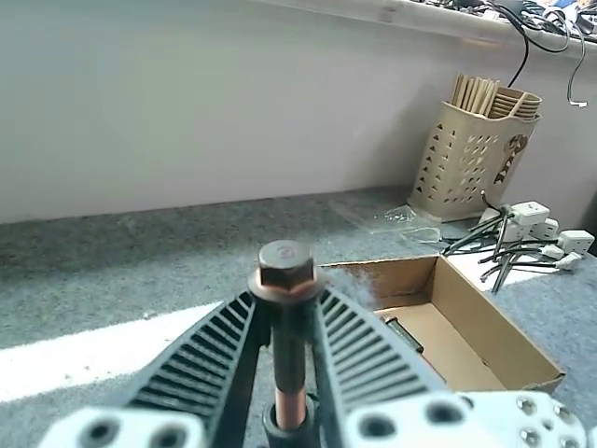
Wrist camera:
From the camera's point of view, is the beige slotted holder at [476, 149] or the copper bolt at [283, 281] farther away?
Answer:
The beige slotted holder is more distant.
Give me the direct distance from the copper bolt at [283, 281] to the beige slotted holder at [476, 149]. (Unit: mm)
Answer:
It comes to 532 mm.
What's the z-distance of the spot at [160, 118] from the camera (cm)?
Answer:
Somewhere near 44.9 cm.
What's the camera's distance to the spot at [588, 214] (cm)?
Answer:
109.7 cm.
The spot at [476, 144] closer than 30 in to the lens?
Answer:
Yes
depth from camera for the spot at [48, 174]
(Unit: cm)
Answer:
I'd say 42.5 cm.
